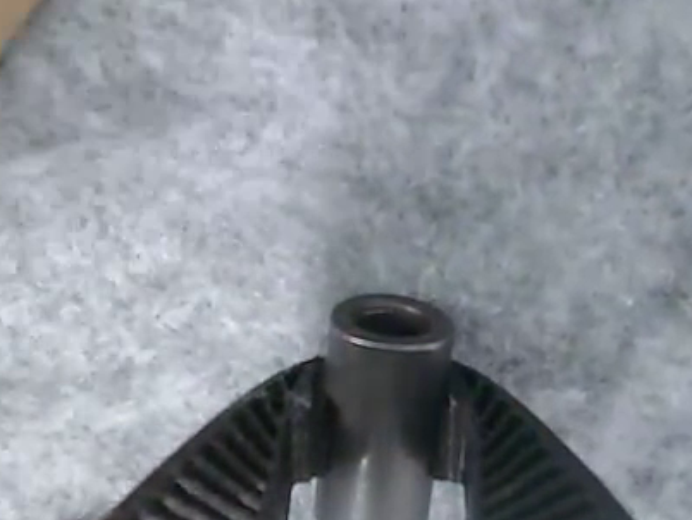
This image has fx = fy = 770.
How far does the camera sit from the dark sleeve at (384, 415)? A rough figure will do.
11 cm

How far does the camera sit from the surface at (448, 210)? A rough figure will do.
12 cm

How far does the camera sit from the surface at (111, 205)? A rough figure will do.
12 cm

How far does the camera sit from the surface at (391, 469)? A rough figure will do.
11 cm

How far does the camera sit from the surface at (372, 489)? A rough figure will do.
11 cm

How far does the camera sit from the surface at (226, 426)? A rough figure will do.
11 cm

